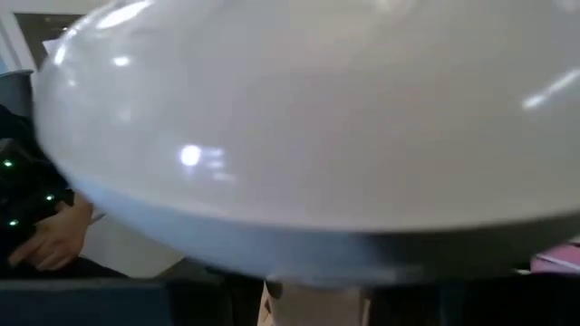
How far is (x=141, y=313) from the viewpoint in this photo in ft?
0.12

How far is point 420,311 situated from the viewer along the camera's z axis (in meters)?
0.07

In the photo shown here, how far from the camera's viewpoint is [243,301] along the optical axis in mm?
65

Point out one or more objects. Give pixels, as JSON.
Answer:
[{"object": "white globe", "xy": [298, 127]}]

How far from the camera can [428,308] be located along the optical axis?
65mm

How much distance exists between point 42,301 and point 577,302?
0.06 m

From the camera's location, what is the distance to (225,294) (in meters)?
0.05

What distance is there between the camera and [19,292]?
3.4 centimetres

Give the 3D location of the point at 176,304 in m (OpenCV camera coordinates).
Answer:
(-0.014, 0.017, 0.035)

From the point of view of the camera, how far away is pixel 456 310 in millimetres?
56

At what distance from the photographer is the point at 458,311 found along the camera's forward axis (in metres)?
0.06

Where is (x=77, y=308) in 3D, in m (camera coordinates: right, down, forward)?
(-0.025, 0.017, 0.035)
